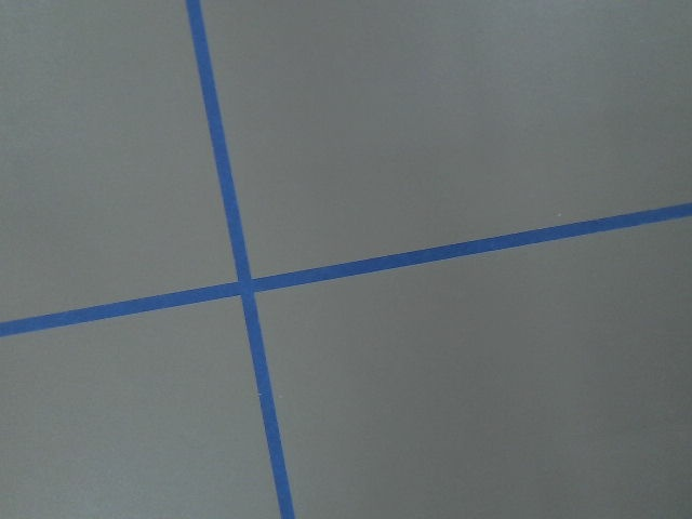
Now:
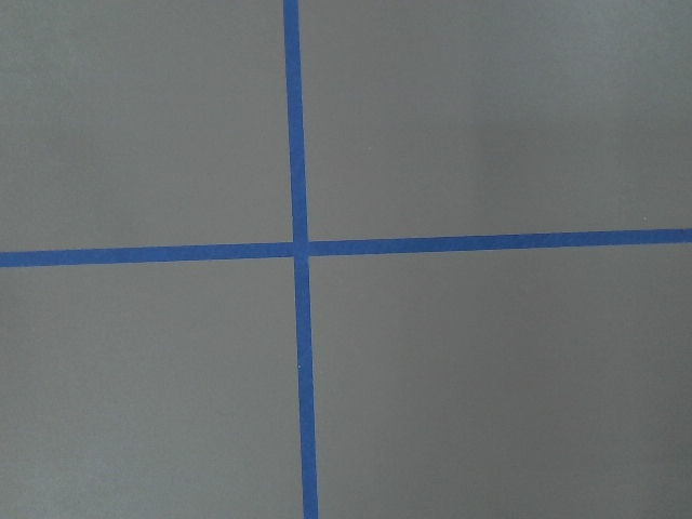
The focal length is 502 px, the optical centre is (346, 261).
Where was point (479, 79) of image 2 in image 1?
[388, 110]
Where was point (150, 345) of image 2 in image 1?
[121, 393]
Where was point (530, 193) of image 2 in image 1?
[449, 206]
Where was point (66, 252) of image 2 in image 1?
[32, 319]
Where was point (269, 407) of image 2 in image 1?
[238, 434]
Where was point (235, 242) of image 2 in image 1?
[185, 289]
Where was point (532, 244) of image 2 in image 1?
[458, 253]
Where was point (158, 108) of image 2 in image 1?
[98, 177]
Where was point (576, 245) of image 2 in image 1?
[499, 248]
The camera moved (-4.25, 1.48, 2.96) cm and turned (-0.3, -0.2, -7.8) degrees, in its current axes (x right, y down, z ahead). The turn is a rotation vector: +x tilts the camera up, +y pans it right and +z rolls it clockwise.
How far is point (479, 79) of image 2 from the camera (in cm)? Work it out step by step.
In image 1: (388, 110)
Lens distortion: small
Without the rotation = (388, 110) rotated by (0.3, 0.2, 7.8) degrees = (410, 114)
Parallax in x = 410 - 479 = -69 px
Pixels from centre = 410 - 346 = 64 px
Depth = (focal length · move right - pixels from centre · move ahead) / parallax = (502 · (-4.25) - 64 · 2.96) / (-69) = (-2133.5 - 189.44) / (-69) = -2322.94 / (-69) = 33.7 cm
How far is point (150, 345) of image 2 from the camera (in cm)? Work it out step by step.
In image 1: (121, 393)
Lens distortion: small
Without the rotation = (121, 393) rotated by (0.3, 0.2, 7.8) degrees = (108, 358)
Parallax in x = 108 - 150 = -42 px
Pixels from centre = 108 - 346 = -238 px
Depth = (focal length · move right - pixels from centre · move ahead) / parallax = (502 · (-4.25) - (-238) · 2.96) / (-42) = (-2133.5 - (-704.48)) / (-42) = -1429.02 / (-42) = 34.0 cm
